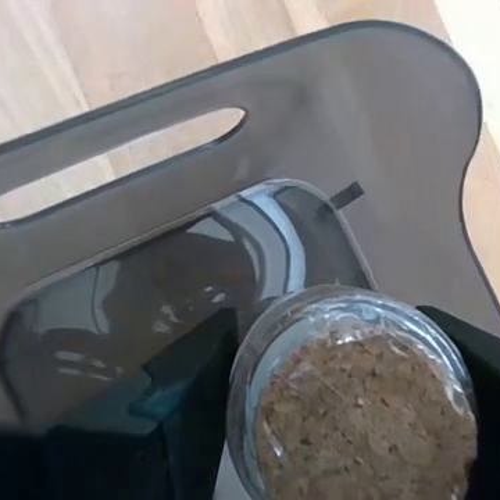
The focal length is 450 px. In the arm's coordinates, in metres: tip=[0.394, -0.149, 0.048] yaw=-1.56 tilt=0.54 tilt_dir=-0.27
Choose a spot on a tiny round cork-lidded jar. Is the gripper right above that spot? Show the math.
Tiny round cork-lidded jar: pixel (350, 418)
Where the gripper would land: (326, 328)
Error right in the image ≈ -0.006 m, after correcting for the viewing angle (in raw pixels, the point is right of the landing spot)
Error up in the image ≈ -0.014 m
Image right, in the arm's axes = (cos(yaw), sin(yaw)) = (cos(-1.56), sin(-1.56)) = (0.011, -1.000)
Image up, in the arm's axes = (-sin(yaw), cos(yaw)) = (1.000, 0.011)
Move = error right · image right + error up · image up = -0.006 · (0.011, -1.000) + (-0.014) · (1.000, 0.011) = (-0.014, 0.006) m
New position = tip + move = (0.394, -0.149) + (-0.014, 0.006) = (0.380, -0.143) m
Distance to move = √((-0.014)² + 0.006²) = 0.015 m
Lined up (within 0.02 m)? 0.015 < 0.02, so yes
